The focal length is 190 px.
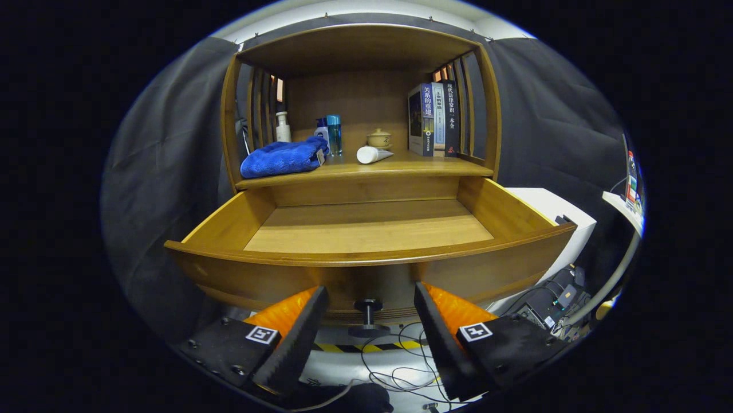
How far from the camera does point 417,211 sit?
1.420 ft

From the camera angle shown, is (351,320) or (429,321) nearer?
(429,321)

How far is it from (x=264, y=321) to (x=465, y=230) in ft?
1.23

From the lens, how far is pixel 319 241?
334 millimetres

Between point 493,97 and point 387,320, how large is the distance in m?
0.47

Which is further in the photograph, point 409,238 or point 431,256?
point 409,238

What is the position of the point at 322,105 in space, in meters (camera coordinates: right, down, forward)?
(-0.171, -0.435, 0.534)

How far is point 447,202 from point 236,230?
0.50m

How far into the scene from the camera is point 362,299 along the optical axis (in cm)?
14.7

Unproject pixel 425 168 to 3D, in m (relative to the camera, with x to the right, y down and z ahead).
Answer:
(0.100, -0.096, 0.329)

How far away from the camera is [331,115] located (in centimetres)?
47.1

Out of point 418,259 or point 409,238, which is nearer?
point 418,259

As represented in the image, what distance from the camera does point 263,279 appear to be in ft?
0.44

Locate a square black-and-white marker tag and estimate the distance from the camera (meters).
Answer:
(262,335), 0.059 meters

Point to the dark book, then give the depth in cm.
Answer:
[452, 117], 41.6 cm

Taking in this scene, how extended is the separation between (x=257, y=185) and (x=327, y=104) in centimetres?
43.8

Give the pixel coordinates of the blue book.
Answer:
(423, 119)

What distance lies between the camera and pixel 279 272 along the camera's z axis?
0.13 metres

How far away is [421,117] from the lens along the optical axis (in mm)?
433

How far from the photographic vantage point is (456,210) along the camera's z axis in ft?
1.40
